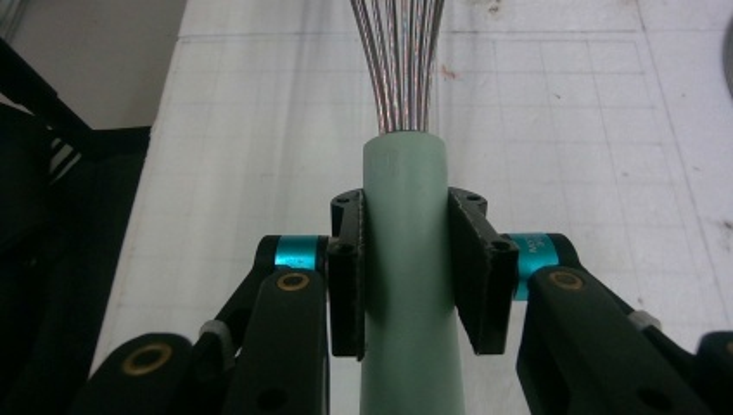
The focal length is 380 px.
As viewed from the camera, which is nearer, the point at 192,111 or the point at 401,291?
the point at 401,291

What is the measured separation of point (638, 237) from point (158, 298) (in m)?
0.202

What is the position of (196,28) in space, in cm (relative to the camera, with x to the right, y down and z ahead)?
(-9.3, -9.8, 20.6)

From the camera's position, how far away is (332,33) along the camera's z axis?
0.655 ft

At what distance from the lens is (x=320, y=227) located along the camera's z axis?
163 millimetres

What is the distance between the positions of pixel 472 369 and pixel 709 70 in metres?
0.184

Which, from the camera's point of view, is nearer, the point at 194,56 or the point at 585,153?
the point at 585,153

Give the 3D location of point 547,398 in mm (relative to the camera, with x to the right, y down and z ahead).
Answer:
(27, 29, 56)

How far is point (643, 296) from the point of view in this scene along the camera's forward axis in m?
0.147

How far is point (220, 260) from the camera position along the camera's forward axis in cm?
16.0

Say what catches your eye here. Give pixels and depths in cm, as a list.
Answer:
- pale green handle (407,260): 7.8 cm

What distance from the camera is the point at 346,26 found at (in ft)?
0.659

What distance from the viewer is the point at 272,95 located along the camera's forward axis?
0.616 feet

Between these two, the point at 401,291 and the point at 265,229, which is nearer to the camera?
the point at 401,291

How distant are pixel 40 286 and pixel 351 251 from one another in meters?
0.303

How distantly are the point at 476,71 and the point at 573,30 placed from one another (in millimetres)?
58

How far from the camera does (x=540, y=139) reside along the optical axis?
0.173 meters

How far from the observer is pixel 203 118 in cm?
18.5
